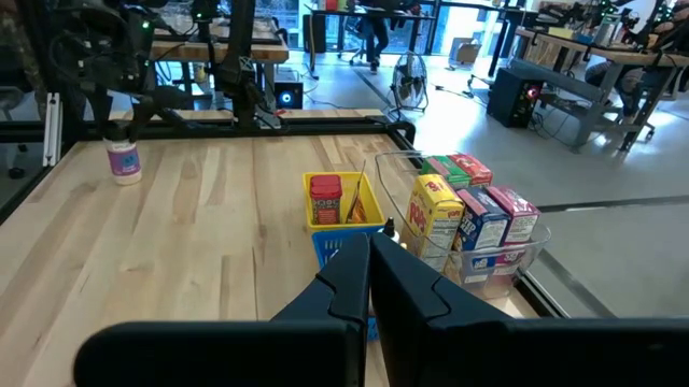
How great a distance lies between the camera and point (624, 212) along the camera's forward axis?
89.88 inches

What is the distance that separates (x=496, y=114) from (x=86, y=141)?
334.8 cm

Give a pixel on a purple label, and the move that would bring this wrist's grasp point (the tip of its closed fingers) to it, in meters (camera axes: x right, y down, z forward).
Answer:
(123, 159), offset (-0.400, -0.079, 0.510)

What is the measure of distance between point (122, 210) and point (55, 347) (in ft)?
0.818

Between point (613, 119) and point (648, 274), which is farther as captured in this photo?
point (613, 119)

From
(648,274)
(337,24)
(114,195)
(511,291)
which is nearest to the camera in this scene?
(511,291)

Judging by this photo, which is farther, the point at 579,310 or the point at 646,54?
the point at 646,54

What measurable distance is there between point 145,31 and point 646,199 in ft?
10.164

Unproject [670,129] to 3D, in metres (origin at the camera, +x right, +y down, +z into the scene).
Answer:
(3.451, -0.678, 3.667)

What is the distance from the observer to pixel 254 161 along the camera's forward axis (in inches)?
29.29

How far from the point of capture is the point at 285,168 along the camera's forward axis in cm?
73.3

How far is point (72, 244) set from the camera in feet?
1.625

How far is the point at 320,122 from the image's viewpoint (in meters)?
0.925

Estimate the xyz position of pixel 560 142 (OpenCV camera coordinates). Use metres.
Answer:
(1.966, -0.465, 3.150)

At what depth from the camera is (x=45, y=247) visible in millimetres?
487

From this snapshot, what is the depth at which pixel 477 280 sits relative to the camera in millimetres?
460

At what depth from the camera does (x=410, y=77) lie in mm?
3303

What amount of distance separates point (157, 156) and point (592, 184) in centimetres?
284.2
